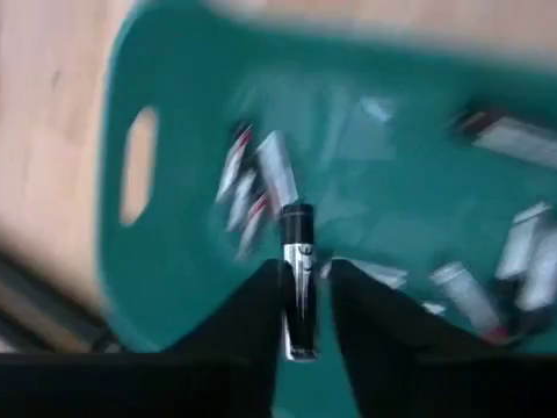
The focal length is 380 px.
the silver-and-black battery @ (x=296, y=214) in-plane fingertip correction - Left: 0.3 centimeters; up: 1.9 centimeters.
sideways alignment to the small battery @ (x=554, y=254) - Right: 11.6 centimeters.
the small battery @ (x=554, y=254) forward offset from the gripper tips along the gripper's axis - 5.4 centimeters.
